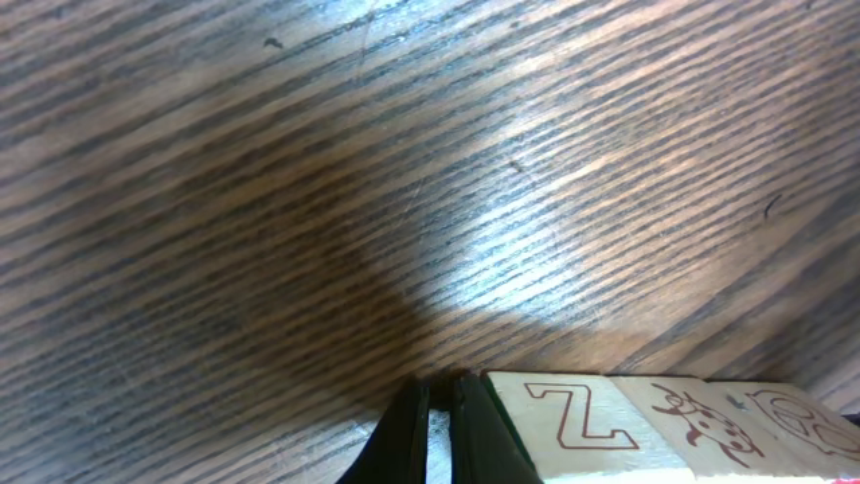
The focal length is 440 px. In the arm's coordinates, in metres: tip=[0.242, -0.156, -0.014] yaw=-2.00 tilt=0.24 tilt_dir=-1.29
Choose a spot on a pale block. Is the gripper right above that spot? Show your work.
Pale block: pixel (589, 437)
Going straight down, the gripper lands at: (426, 394)
Offset right in the image ≈ 0.027 m
Offset up in the image ≈ 0.003 m
Image right, in the arm's axes = (cos(yaw), sin(yaw)) = (cos(-2.00), sin(-2.00)) = (-0.416, -0.909)
Image up, in the arm's axes = (-sin(yaw), cos(yaw)) = (0.909, -0.416)
Move = offset right × image right + offset up × image up = 0.027 × (-0.416, -0.909) + 0.003 × (0.909, -0.416) = (-0.009, -0.026) m
New position = tip + move = (0.242, -0.156) + (-0.009, -0.026) = (0.233, -0.182) m
Length of the move = √((-0.009)² + (-0.026)²) = 0.028 m
Lined up (within 0.02 m)? 0.028 ≥ 0.02, so no
